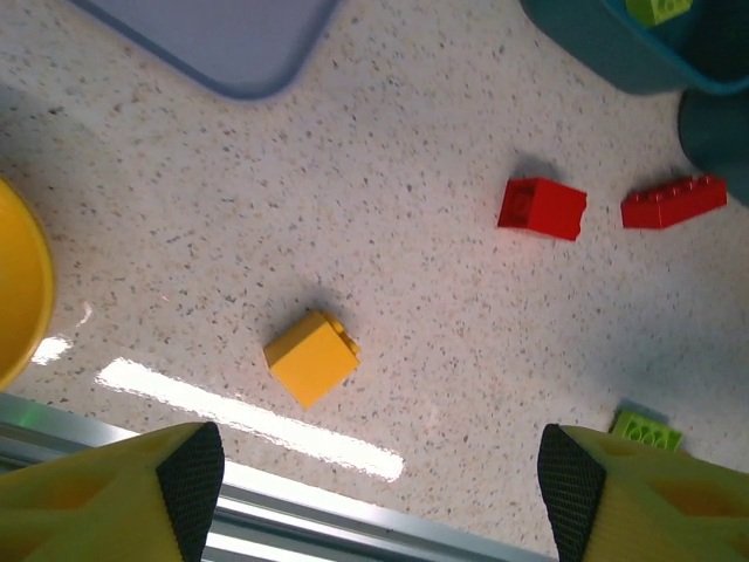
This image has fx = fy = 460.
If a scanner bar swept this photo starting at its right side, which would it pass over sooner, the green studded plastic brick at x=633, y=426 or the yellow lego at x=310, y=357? The green studded plastic brick
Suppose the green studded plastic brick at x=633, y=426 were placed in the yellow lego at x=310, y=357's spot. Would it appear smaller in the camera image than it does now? No
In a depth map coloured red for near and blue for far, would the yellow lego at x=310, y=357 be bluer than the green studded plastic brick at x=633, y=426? No
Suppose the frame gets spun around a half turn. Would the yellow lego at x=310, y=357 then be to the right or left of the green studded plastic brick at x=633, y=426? Right
